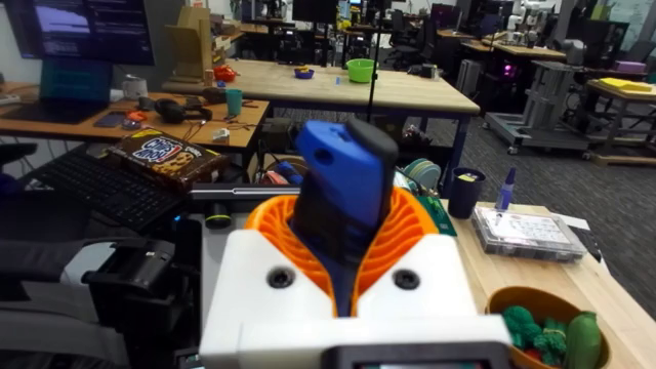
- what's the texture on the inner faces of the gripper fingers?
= ridged, parallel ribs
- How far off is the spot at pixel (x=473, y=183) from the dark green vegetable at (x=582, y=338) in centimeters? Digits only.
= 43.8
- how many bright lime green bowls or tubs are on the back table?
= just one
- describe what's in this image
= A white gripper with orange fingers holds a blurry blue and black object in a cluttered lab workspace with wooden tables, a laptop and assorted items.
